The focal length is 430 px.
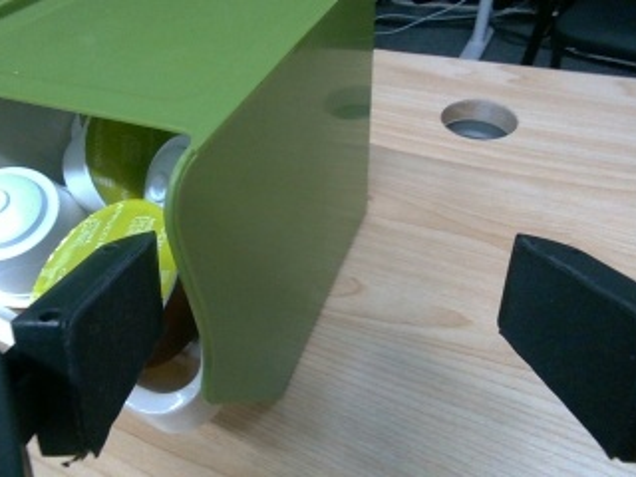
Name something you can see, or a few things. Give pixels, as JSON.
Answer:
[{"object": "yellow capsule", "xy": [102, 243]}]

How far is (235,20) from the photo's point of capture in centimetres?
13.7

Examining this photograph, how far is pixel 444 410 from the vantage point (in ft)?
0.57

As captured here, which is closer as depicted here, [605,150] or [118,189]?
[118,189]

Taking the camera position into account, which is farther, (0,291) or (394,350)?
(394,350)

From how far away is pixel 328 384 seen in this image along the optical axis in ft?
0.60

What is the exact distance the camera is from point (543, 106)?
12.28 inches

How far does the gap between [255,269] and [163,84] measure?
0.05 meters

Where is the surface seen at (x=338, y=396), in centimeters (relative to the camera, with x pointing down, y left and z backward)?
(6.5, -0.8, -17.9)

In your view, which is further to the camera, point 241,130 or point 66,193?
point 66,193

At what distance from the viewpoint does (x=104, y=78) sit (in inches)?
4.42

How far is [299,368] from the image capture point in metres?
0.19

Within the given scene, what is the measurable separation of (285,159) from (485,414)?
0.13 meters

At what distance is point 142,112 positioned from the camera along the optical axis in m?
0.09

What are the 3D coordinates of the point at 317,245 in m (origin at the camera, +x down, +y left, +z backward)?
(0.003, 0.001, -0.171)

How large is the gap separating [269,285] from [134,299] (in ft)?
0.20

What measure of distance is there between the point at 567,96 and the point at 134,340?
343mm

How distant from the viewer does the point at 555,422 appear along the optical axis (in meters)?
0.17
